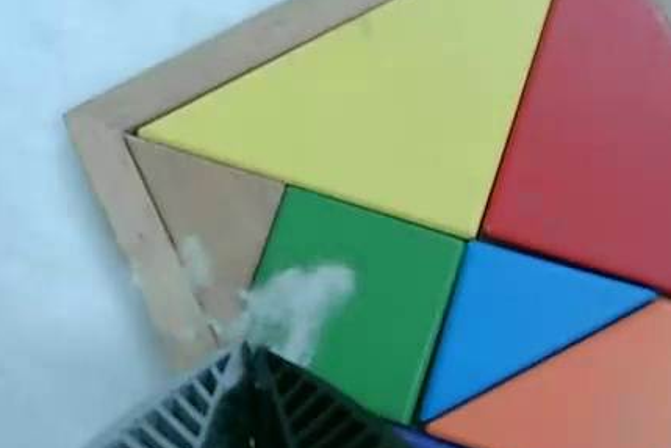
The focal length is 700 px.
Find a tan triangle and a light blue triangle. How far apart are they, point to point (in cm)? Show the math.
Tan triangle: at (207, 213), depth ≈ 13.8 cm
Light blue triangle: at (520, 321), depth ≈ 12.7 cm
Gap in the image plane ≈ 6.1 cm
Depth gap = 13.8 - 12.7 = 1.1 cm
Straight-line distance = sqrt(gap in the image plane^2 + depth gap^2) = sqrt(6.1^2 + 1.1^2) = 6.2 cm
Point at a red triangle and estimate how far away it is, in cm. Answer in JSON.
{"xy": [637, 133], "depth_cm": 13.1}
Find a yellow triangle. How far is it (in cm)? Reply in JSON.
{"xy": [402, 102], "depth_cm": 13.6}
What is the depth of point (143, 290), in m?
0.138
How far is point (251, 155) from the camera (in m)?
0.138
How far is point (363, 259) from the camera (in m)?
0.132
